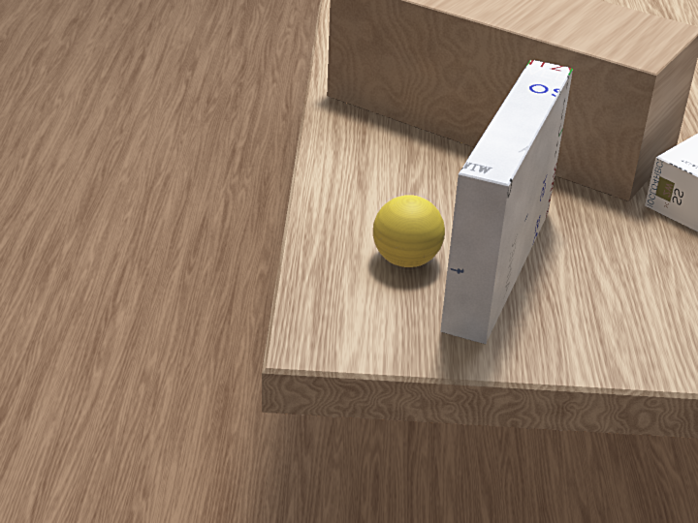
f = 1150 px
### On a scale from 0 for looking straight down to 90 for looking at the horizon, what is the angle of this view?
Around 54 degrees.

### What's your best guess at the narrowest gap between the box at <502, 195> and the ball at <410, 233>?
Around 1.7 centimeters.

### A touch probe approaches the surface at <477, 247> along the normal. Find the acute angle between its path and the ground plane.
Around 0 degrees.

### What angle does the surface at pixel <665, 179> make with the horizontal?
Around 90 degrees.

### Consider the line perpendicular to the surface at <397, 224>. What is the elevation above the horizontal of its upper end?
Around 41 degrees.

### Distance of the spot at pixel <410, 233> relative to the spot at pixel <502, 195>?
Around 8.9 centimeters.

